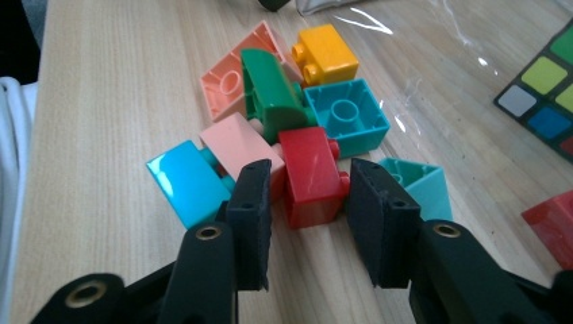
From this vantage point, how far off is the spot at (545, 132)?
15.6 centimetres
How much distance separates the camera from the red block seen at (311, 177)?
9.2 centimetres
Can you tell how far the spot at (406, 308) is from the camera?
11.7 centimetres
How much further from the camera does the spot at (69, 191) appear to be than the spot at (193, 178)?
2.9 centimetres
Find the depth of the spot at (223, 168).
9.3 centimetres
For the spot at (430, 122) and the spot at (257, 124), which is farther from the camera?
the spot at (430, 122)
